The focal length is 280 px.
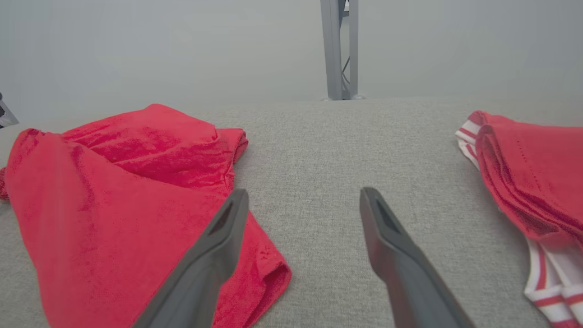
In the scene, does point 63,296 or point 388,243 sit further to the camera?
point 63,296

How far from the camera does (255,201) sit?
210 mm

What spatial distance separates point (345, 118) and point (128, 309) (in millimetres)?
255

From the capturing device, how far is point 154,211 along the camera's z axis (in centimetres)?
20.9

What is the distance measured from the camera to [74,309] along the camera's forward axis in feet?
0.517

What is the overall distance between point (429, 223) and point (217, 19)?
1.944ft

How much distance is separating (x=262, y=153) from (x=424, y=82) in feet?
1.599

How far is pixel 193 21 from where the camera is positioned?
60.0cm

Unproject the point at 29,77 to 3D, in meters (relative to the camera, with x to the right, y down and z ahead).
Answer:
(-0.707, -0.234, 0.750)

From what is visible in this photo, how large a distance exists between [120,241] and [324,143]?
18.2cm

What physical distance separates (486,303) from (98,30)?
83.2cm

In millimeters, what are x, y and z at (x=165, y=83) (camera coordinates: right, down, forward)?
(-312, -200, 698)

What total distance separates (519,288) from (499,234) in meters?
0.034

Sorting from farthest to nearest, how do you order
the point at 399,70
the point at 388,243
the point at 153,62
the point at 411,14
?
1. the point at 153,62
2. the point at 399,70
3. the point at 411,14
4. the point at 388,243

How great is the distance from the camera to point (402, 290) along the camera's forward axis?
0.217 ft

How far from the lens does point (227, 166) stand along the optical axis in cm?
23.5

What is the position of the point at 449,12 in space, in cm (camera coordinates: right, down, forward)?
(29.5, -28.4, 51.0)

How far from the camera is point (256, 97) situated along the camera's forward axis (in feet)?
2.237

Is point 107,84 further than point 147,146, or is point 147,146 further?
point 107,84

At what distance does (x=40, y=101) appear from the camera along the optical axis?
0.793 metres

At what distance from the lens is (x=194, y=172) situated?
0.769 feet

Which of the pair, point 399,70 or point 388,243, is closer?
point 388,243

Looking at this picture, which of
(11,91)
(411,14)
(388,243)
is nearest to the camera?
(388,243)
